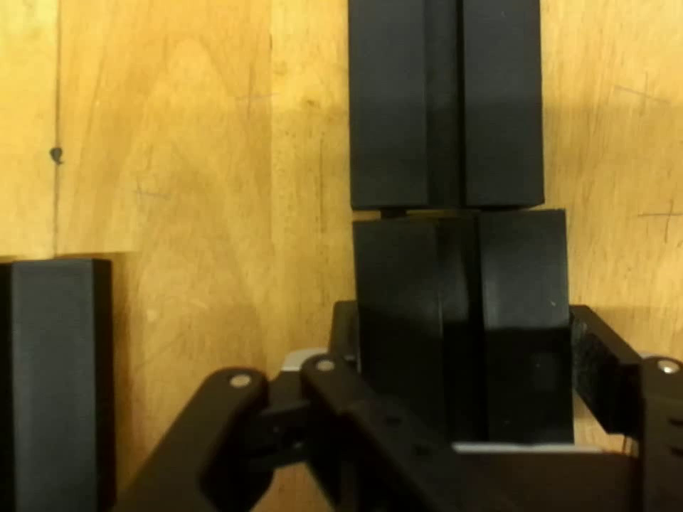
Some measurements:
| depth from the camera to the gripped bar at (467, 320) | 6.0in. |
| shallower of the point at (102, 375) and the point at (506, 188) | The point at (506, 188). |
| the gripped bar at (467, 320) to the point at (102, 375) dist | 4.8in. |
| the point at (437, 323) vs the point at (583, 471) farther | The point at (437, 323). |
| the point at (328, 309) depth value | 7.2in. |
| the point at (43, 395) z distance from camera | 6.8in. |
